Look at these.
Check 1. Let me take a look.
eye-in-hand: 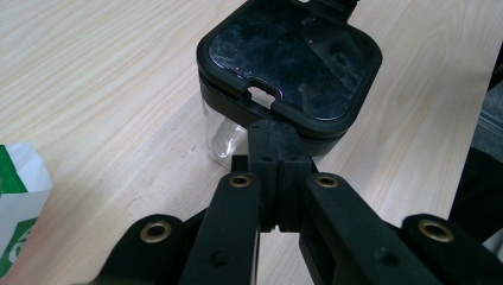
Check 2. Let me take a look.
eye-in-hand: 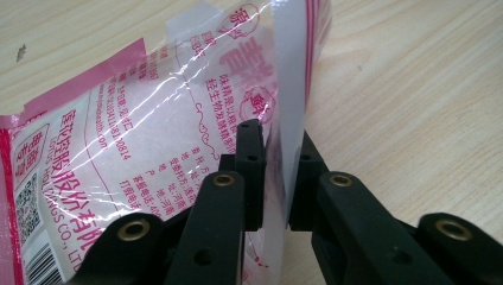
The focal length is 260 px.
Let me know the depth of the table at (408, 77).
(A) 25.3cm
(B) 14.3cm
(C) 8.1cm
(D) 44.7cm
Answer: B
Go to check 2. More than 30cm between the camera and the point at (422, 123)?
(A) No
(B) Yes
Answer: A
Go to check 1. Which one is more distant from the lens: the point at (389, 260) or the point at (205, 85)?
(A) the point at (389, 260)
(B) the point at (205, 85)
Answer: B
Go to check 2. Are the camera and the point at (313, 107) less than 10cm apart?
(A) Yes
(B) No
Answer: B
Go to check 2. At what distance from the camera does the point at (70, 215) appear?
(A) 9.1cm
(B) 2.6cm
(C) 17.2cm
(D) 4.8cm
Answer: A
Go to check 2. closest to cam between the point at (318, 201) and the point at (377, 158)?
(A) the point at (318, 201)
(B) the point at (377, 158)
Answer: A
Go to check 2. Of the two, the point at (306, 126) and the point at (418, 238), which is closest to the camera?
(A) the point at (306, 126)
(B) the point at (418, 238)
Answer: B
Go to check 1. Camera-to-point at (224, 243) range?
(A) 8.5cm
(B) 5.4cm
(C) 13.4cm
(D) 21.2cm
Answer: B
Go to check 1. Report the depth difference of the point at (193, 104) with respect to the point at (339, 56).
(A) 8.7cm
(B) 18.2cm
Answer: A
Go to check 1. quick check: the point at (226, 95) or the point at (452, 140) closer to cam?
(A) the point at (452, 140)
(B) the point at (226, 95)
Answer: B
